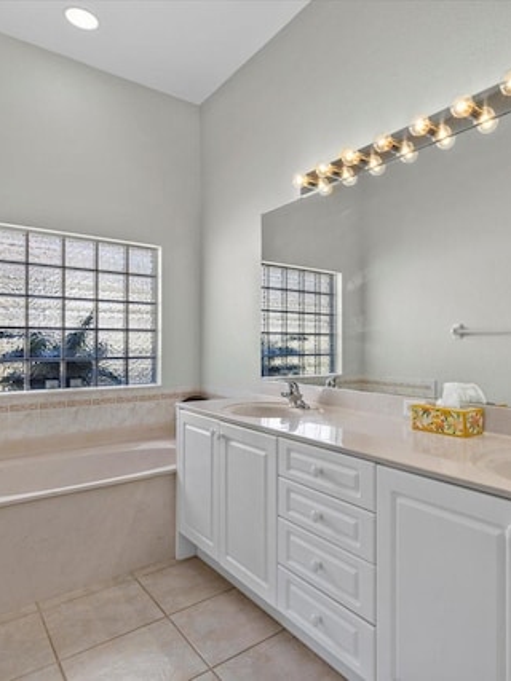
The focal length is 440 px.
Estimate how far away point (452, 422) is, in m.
1.67
